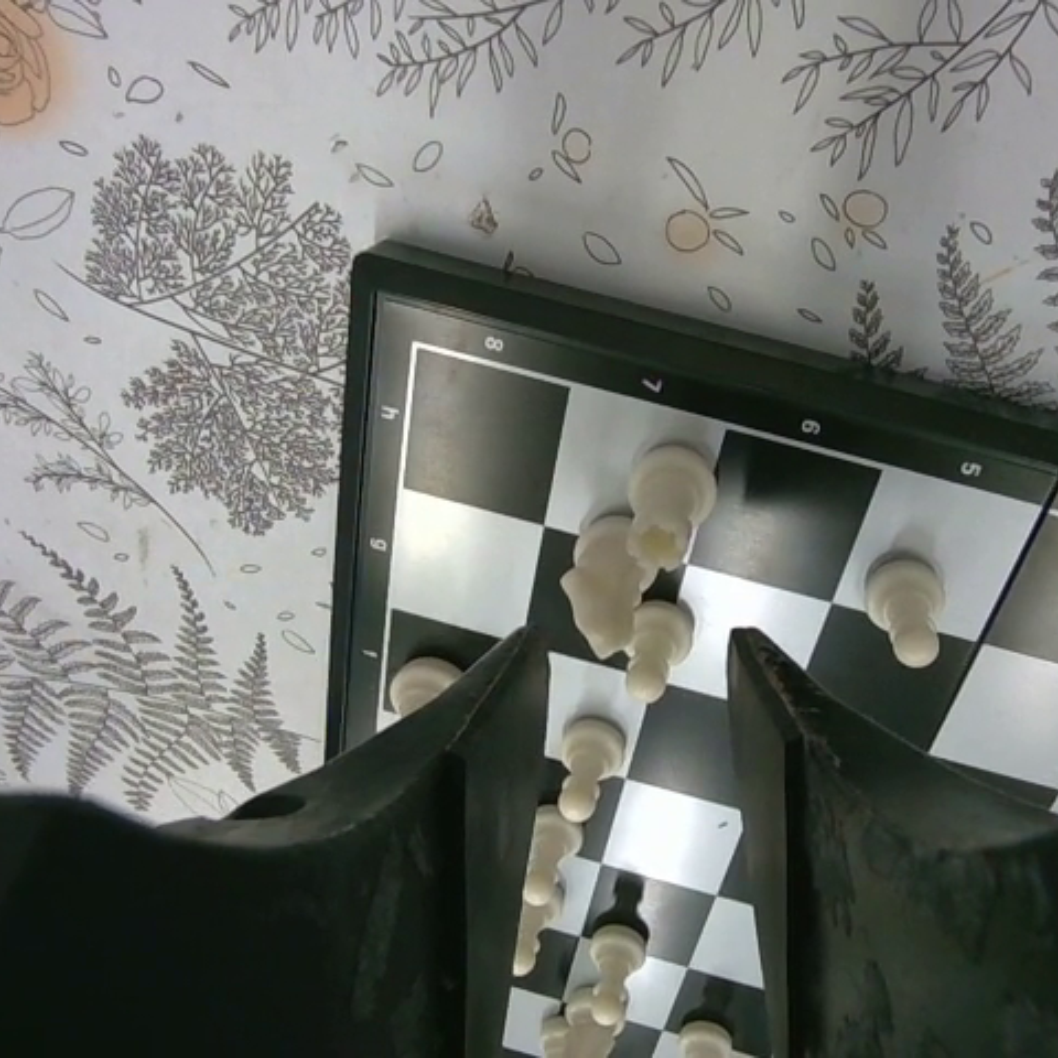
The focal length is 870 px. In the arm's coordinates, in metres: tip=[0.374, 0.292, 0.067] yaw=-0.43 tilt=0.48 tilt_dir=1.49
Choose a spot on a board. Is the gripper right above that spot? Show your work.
Board: pixel (508, 402)
Spot straight below the gripper: (656, 578)
Offset right in the picture ≈ -0.032 m
Offset up in the picture ≈ 0.033 m
Picture right, in the arm's axes = (cos(yaw), sin(yaw)) = (cos(-0.43), sin(-0.43)) = (0.909, -0.417)
Picture up, in the arm's axes = (-sin(yaw), cos(yaw)) = (0.417, 0.909)
Move = offset right × picture right + offset up × picture up = -0.032 × (0.909, -0.417) + 0.033 × (0.417, 0.909) = (-0.015, 0.043) m
Goal = tip + move = (0.374, 0.292) + (-0.015, 0.043) = (0.359, 0.335) m
Length of the move = √((-0.015)² + 0.043²) = 0.046 m
Lined up (within 0.02 m)? 0.046 ≥ 0.02, so no
